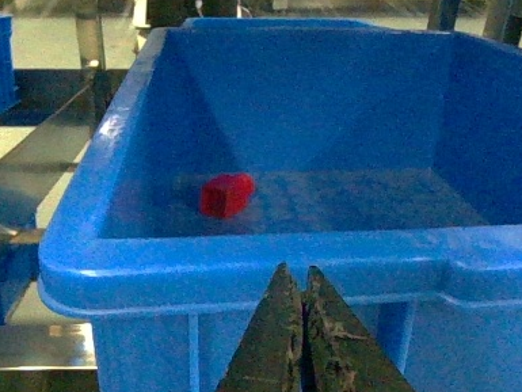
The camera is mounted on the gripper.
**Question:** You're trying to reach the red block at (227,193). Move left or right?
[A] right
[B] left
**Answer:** [B]

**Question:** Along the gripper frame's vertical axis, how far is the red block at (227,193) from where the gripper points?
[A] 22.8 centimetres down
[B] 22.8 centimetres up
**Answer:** [A]

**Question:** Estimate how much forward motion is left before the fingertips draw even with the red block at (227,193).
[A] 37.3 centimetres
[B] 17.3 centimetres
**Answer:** [A]

